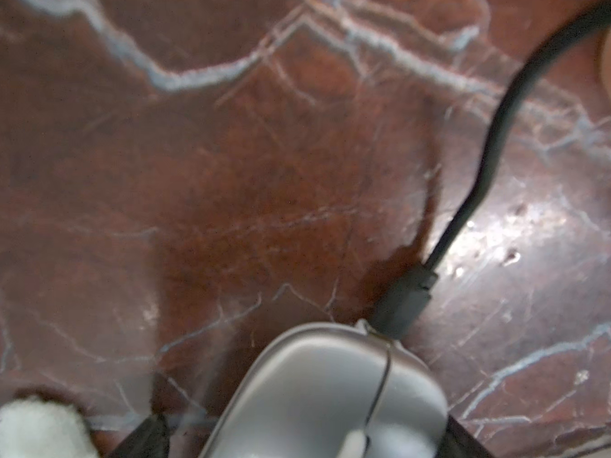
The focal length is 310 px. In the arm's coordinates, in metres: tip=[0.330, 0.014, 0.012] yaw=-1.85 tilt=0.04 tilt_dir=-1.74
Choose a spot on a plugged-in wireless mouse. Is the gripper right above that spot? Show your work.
Plugged-in wireless mouse: pixel (319, 451)
Going straight down, the gripper lands at: (298, 429)
Offset right in the image ≈ 0.004 m
Offset up in the image ≈ 0.018 m (as if seen from straight overhead; perspective puts the point's pixel below the landing spot)
Image right, in the arm's axes = (cos(yaw), sin(yaw)) = (cos(-1.85), sin(-1.85)) = (-0.276, -0.961)
Image up, in the arm's axes = (-sin(yaw), cos(yaw)) = (0.961, -0.276)
Move = offset right × image right + offset up × image up = 0.004 × (-0.276, -0.961) + 0.018 × (0.961, -0.276) = (0.016, -0.009) m
Target = tip + move = (0.330, 0.014) + (0.016, -0.009) = (0.346, 0.005) m
Length of the move = √(0.016² + (-0.009)²) = 0.018 m
Lined up (within 0.02 m)? 0.018 < 0.02, so yes
